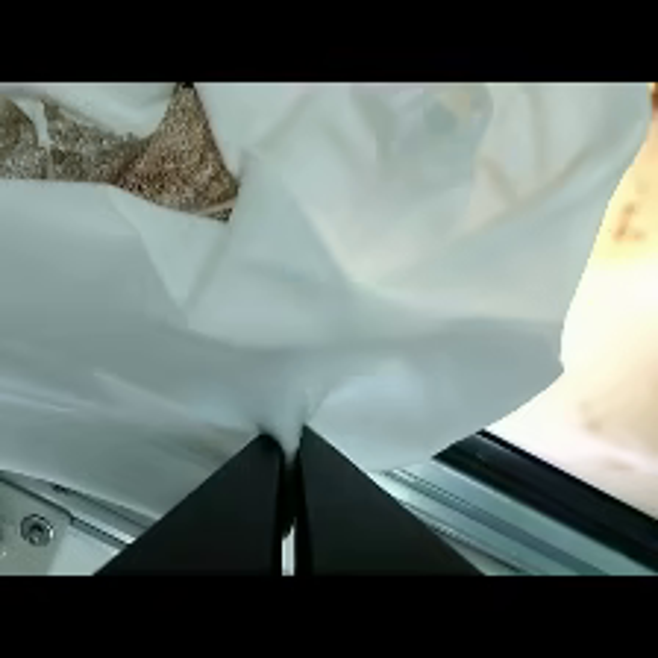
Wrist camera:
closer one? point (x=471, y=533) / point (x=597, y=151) point (x=597, y=151)
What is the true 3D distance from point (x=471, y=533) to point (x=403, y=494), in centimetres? 4.5 centimeters
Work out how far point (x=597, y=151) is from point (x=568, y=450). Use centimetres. 15.1 centimeters
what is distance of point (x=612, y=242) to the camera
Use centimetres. 31.5 centimeters
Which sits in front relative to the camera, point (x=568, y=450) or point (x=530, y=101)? point (x=530, y=101)
